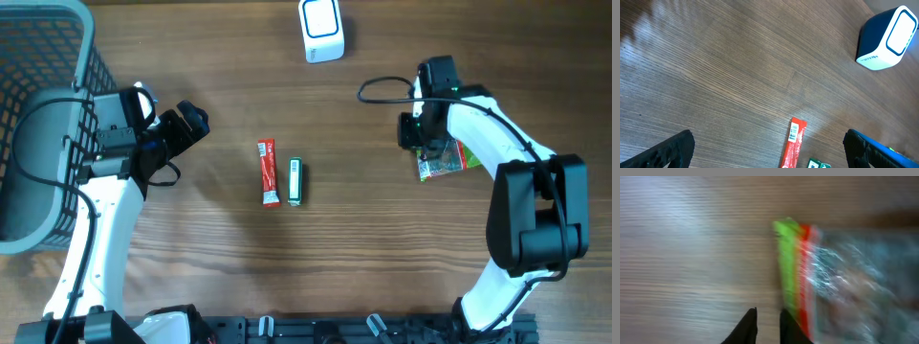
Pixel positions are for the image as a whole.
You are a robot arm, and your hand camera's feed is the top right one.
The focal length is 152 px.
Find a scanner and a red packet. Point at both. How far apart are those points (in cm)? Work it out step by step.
Scanner: at (886, 40), depth: about 31.8 cm
Red packet: at (793, 145), depth: about 27.3 cm
Gap across the image: about 28.9 cm
Depth gap = 31.8 - 27.3 = 4.5 cm
Distance = sqrt(gap across the image^2 + depth gap^2) = sqrt(28.9^2 + 4.5^2) = 29.2 cm
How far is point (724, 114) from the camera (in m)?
0.226
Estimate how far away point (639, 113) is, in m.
0.182
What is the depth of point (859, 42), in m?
0.377
